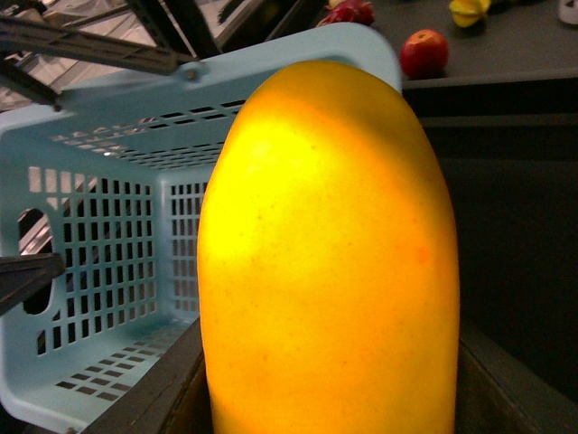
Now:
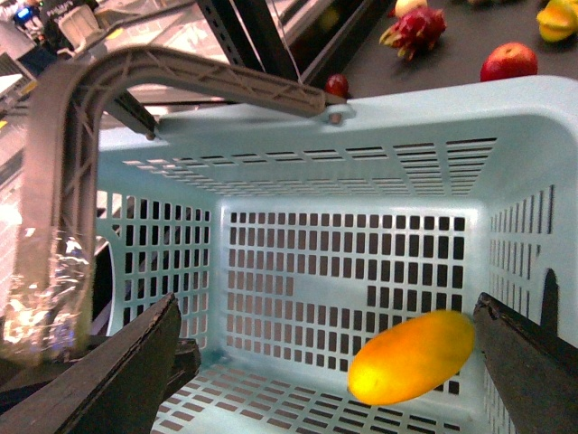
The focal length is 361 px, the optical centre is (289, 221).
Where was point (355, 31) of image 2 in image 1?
[293, 24]
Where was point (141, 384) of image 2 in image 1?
on the gripper
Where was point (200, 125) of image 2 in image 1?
[89, 92]
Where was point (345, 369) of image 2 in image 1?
hidden
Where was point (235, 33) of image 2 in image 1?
[168, 26]
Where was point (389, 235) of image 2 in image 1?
hidden
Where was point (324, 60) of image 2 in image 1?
hidden
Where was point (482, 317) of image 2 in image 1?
on the gripper
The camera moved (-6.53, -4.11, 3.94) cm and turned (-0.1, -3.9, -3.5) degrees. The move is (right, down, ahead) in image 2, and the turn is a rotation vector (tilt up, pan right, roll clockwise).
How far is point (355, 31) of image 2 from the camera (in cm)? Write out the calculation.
Same point in image 1: (293, 24)
Lens distortion: small
Corrected for the turn = (293, 24) rotated by (0.1, 3.9, 3.5) degrees = (330, 24)
Shift in x = 330 - 355 = -25 px
Pixels from centre = 330 - 289 = 41 px
Depth = (focal length * move right - pixels from centre * move ahead) / shift = (361 * (-6.53) - 41 * 3.94) / (-25) = (-2357.33 - 161.54) / (-25) = -2518.87 / (-25) = 100.8 cm
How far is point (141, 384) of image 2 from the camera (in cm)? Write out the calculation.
Same point in image 1: it moves with the camera, so can't triangulate
Depth by eye ≈ 8.0 cm
